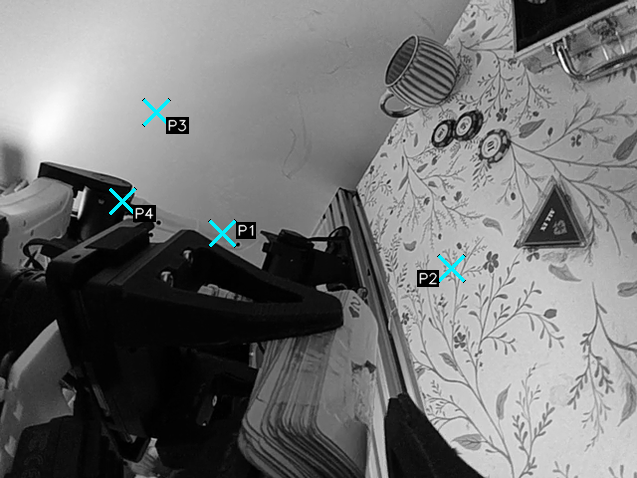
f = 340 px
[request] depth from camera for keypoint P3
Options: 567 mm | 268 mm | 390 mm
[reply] 567 mm
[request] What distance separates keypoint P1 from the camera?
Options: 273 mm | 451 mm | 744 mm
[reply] 744 mm
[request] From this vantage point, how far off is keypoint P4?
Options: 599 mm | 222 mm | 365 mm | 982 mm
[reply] 365 mm
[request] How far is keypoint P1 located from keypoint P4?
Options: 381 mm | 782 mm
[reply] 381 mm
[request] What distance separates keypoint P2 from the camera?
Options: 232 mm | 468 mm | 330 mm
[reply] 330 mm
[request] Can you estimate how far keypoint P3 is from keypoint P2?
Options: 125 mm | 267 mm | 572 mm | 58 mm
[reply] 572 mm
